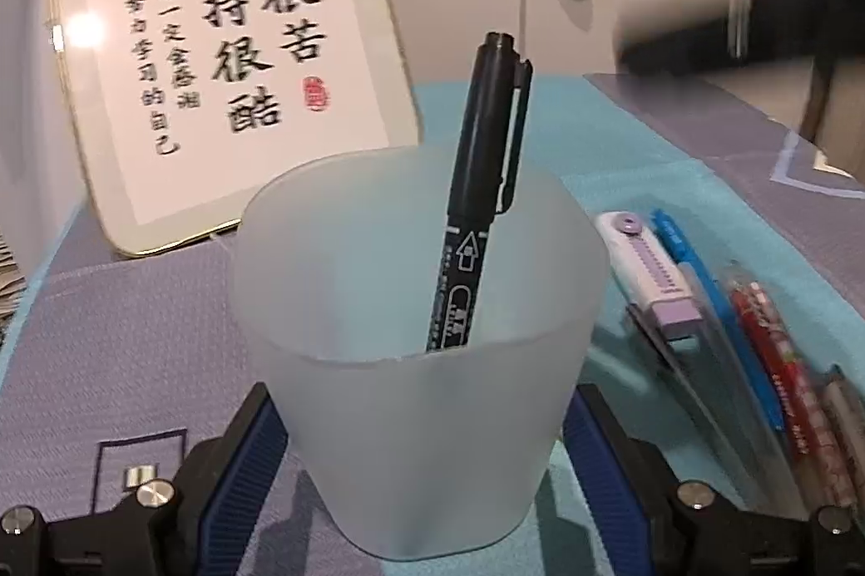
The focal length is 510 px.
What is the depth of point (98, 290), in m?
0.223
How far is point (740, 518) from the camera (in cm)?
6.7
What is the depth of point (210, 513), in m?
0.071
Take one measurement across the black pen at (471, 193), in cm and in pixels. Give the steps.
Actual span ≈ 1.4 cm
Endpoints: (450, 189), (511, 201)
Apparent span = √((511 - 450)² + (201 - 189)²) = 62 px
